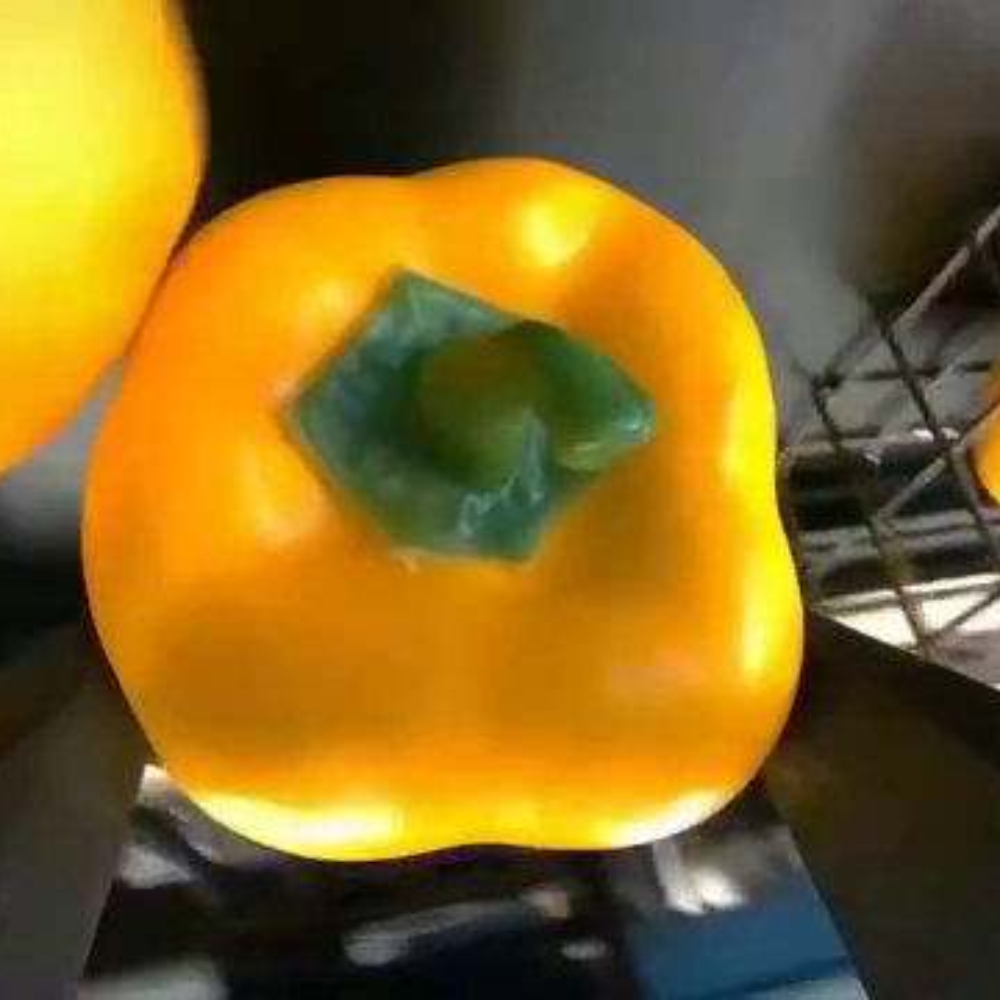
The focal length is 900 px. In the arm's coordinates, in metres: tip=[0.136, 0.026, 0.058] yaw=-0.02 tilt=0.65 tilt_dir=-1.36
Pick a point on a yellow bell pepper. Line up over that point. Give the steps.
Yellow bell pepper: pixel (445, 501)
Going straight down, the gripper lands at: (375, 234)
Error right in the image ≈ -0.006 m (measured parallel to the ground, though from here the point appears right of the landing spot)
Error up in the image ≈ 0.035 m (measured parallel to the ground, though from here the point appears below the landing spot)
Image right, in the arm's axes = (cos(yaw), sin(yaw)) = (cos(-0.02), sin(-0.02)) = (1.000, -0.020)
Image up, in the arm's axes = (-sin(yaw), cos(yaw)) = (0.020, 1.000)
Move = error right × image right + error up × image up = -0.006 × (1.000, -0.020) + 0.035 × (0.020, 1.000) = (-0.005, 0.035) m
Goal = tip + move = (0.136, 0.026) + (-0.005, 0.035) = (0.131, 0.061) m
Distance to move = √((-0.005)² + 0.035²) = 0.035 m
Lined up before the move (within 0.02 m)? 0.035 ≥ 0.02, so no
